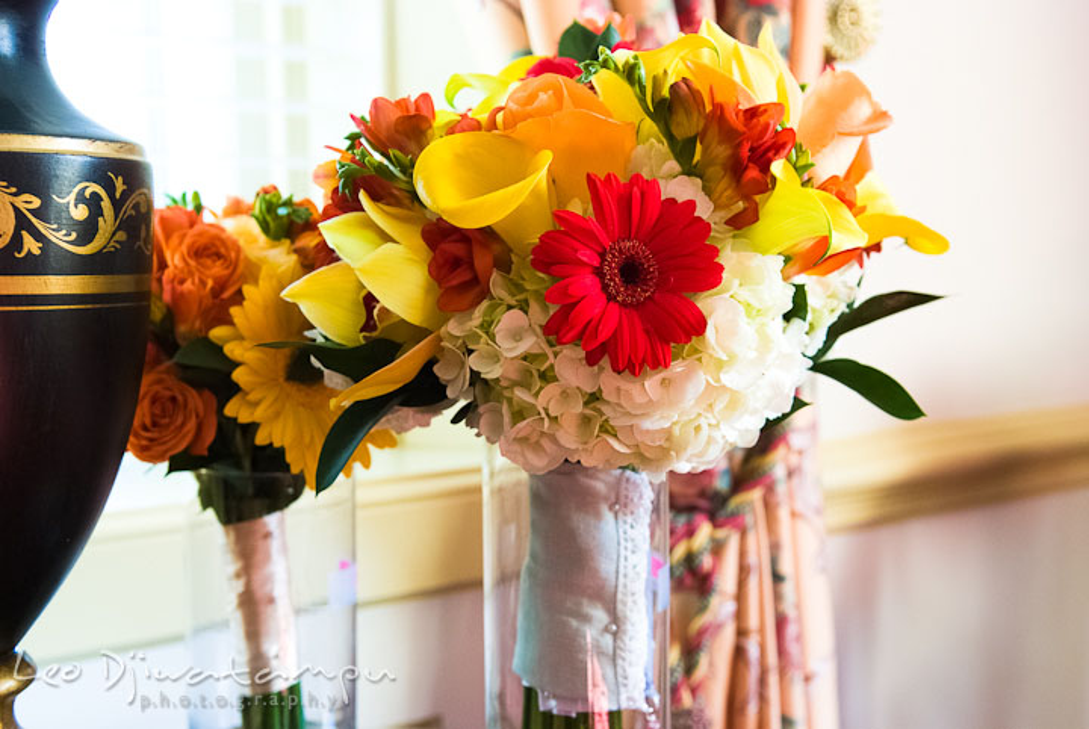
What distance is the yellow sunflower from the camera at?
approx. 913 millimeters
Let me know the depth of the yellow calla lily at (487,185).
approx. 786 millimeters
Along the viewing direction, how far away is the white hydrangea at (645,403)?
approx. 768 millimeters
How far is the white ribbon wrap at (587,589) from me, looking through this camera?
approx. 885 millimeters
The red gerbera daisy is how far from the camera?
approx. 762 millimeters
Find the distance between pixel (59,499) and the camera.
approx. 823 millimeters
